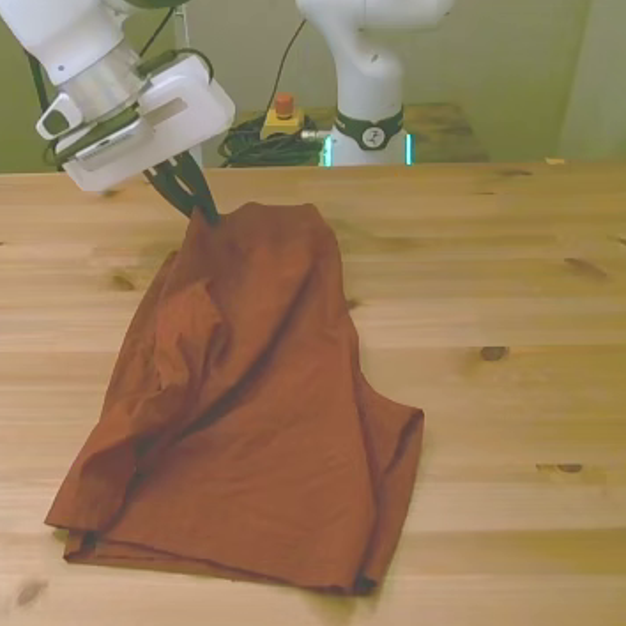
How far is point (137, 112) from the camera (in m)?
0.70
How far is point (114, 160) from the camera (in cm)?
74.3
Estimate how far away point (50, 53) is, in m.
0.66
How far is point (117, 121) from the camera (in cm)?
69.9
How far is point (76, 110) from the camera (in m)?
0.69
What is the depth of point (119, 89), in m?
0.68
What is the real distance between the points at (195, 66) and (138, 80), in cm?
5.8
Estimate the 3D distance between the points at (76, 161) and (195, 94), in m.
0.16
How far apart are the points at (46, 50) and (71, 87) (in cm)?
4.0
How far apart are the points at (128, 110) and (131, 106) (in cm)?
0.5
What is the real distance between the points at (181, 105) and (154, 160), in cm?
7.4
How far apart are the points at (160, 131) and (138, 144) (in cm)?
3.0
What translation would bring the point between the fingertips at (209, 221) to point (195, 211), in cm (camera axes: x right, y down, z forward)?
-1.5, -1.2, -1.2
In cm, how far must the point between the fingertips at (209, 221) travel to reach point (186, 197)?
4.1
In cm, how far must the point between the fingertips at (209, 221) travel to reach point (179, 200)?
4.6
